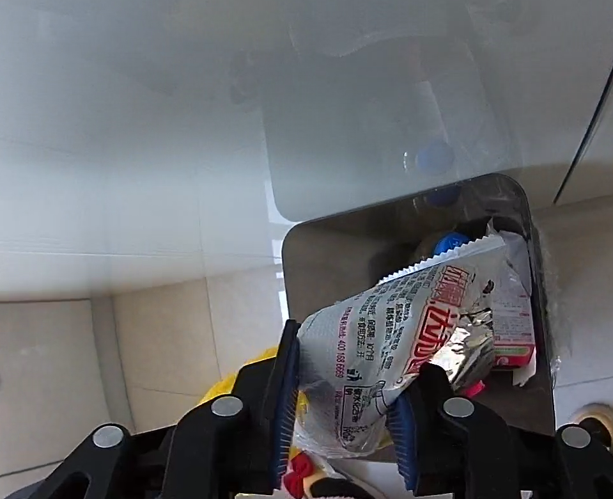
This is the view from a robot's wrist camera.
Q1. Camera-to-spot at 380,225 range? (Unit: meters)
A1. I'd estimate 0.367 m.

Q2. From the spot at 592,112, how far is the spot at 380,225? (Unit: meters)
A2. Around 0.239 m.

Q3. distance from the spot at 350,0 to the spot at 81,125? (Unit: meters)
A3. It's about 0.086 m.

Q4. So how far is the spot at 369,342 from the spot at 471,33? (Unit: meters)
A4. Looks like 0.086 m.

Q5. I want to know how far the spot at 81,125 is from the camera. (Unit: meters)
A5. The spot at 81,125 sits about 0.102 m away.

Q6. Which one is closer to the lens, the spot at 369,342 or the spot at 592,112, in this image?
A6. The spot at 369,342 is closest.

Q7. please estimate depth for the spot at 471,33
(Unit: meters)
A7. The camera is 0.085 m from the spot at 471,33.

